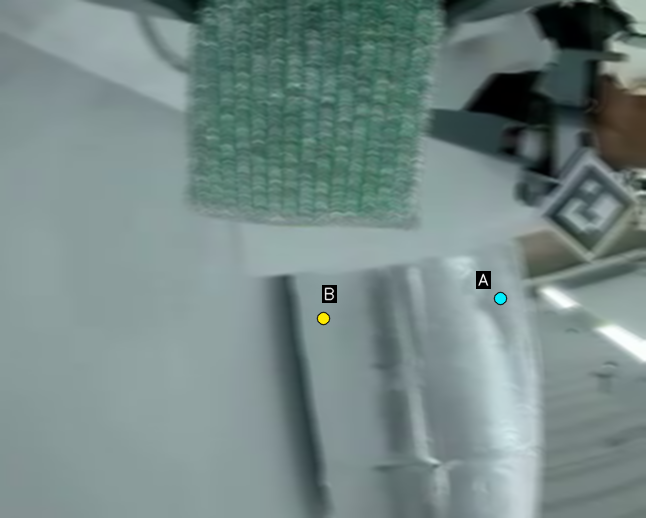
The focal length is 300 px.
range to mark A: 42 cm
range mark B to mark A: 28 cm
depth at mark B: 52 cm
